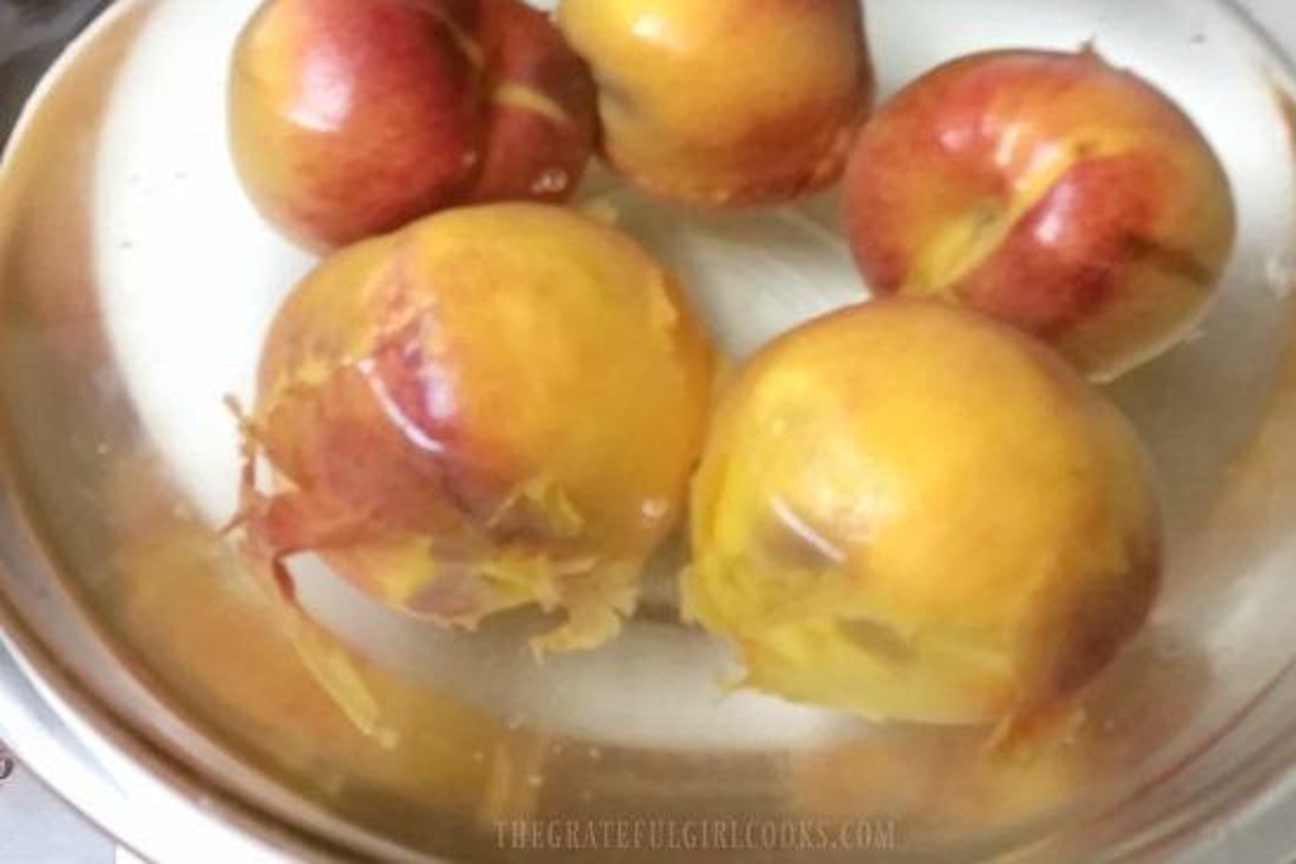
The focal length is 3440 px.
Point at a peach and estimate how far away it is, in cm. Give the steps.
Location: (480, 416)
Edge pixels: (249, 468), (711, 374)
Apparent size = √((711 − 249)² + (468 − 374)²) = 471 px
True size ≈ 7.3 cm
Depth = focal length × true size / apparent size = 3440 × 7.3 / 471 = 53.3 cm
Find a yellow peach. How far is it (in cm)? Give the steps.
Location: (919, 520)
Edge pixels: (702, 473), (1155, 567)
Apparent size = √((1155 − 702)² + (567 − 473)²) = 463 px
True size ≈ 6.9 cm
Depth = focal length × true size / apparent size = 3440 × 6.9 / 463 = 51.3 cm
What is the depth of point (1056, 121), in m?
0.562
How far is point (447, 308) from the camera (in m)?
0.526
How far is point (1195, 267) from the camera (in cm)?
56.5
